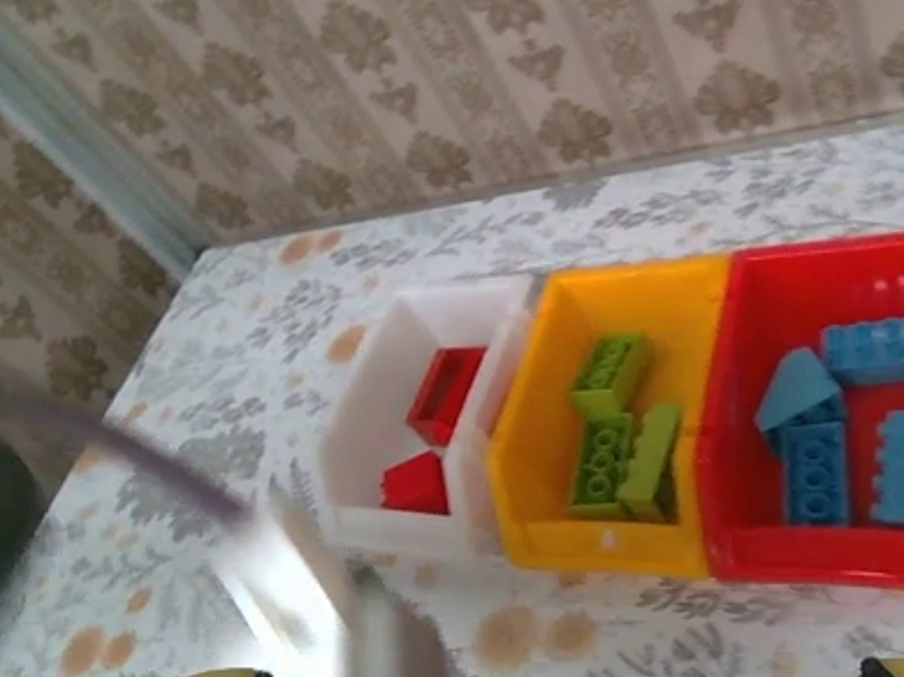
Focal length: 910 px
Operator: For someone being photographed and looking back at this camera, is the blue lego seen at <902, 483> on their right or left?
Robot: left
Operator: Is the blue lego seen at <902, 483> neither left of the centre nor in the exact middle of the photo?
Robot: yes
